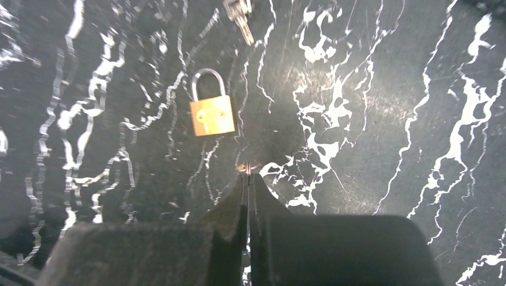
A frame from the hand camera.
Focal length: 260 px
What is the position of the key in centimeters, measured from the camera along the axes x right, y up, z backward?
[-1.2, 11.1, -21.7]
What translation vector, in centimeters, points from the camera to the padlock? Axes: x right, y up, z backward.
[-3.6, 2.6, -22.4]
